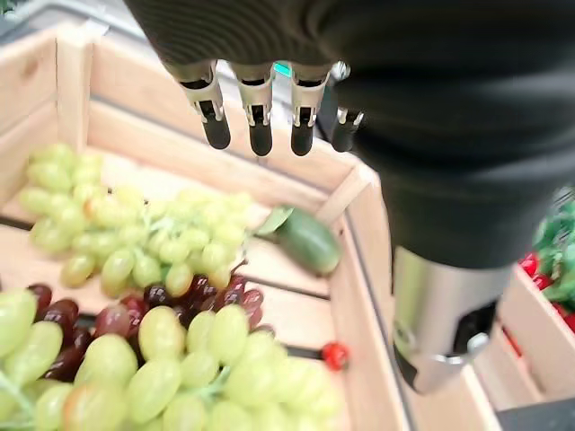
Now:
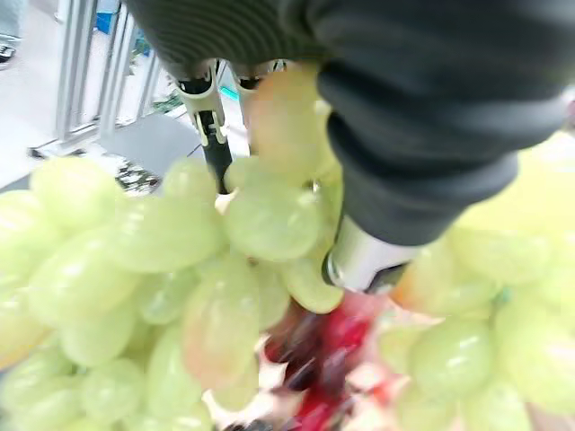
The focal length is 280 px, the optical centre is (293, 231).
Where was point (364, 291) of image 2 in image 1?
on the gripper
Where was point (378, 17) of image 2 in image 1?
on the gripper
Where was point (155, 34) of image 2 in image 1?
on the gripper
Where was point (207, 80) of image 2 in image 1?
on the gripper
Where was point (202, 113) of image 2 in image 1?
on the gripper
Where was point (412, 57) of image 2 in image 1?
on the gripper
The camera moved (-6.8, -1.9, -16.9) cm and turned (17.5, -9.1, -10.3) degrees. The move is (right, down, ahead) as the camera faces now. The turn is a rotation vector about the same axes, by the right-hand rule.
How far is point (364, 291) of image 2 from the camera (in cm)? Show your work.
Same point in image 1: it moves with the camera, so can't triangulate
Estimated depth ≈ 8.6 cm
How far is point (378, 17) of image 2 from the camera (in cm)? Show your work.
Same point in image 1: it moves with the camera, so can't triangulate
Estimated depth ≈ 4.2 cm
